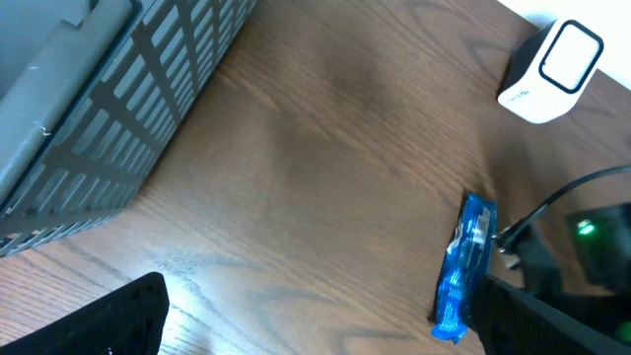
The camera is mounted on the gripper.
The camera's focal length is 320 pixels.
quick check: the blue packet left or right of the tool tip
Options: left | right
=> right
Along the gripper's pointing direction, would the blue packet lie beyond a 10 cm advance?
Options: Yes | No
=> Yes
